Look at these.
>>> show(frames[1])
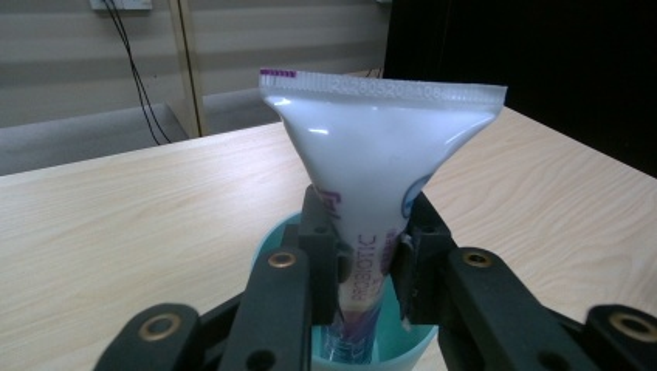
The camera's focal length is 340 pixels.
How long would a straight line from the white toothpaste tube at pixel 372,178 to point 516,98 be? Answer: 50.3 inches
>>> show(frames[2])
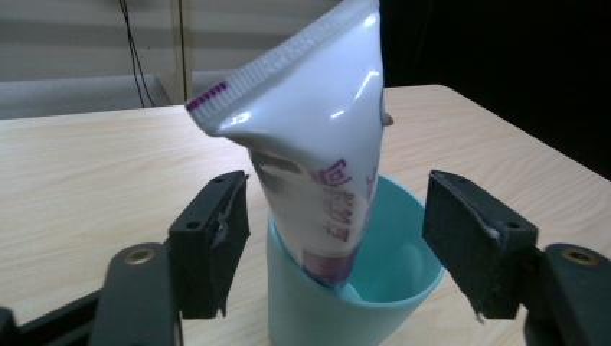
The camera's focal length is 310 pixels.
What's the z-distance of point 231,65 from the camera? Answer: 56.4 inches
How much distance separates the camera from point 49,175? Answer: 10.6 inches
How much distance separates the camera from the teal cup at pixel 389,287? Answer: 7.5 inches
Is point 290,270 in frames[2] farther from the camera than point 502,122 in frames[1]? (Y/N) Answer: N
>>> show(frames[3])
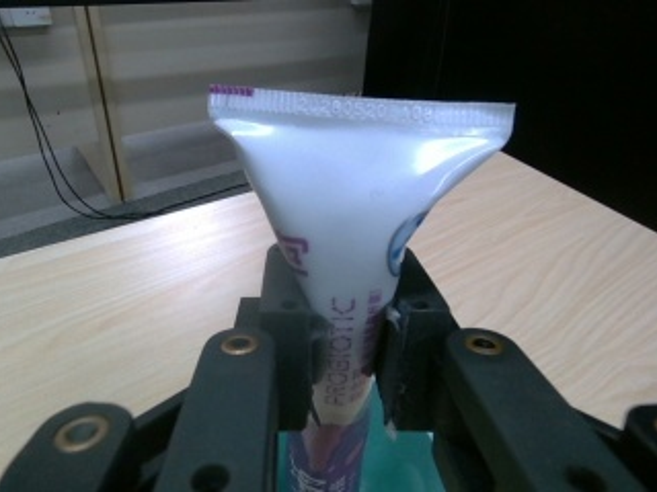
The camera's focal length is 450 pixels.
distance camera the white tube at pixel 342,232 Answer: 3.0 inches
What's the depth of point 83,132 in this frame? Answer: 48.9 inches
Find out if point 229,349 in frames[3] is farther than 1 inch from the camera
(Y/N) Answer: Y
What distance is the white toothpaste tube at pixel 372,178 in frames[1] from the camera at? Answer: 3.0 inches
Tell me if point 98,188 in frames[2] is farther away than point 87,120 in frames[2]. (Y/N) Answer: N
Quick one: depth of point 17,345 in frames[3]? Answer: 11.3 inches
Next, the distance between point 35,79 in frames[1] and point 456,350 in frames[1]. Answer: 55.2 inches
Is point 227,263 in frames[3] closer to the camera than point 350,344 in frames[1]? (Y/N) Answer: N
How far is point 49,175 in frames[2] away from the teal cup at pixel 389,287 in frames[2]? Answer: 11.5 inches
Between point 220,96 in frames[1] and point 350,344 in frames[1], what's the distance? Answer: 63.5 inches
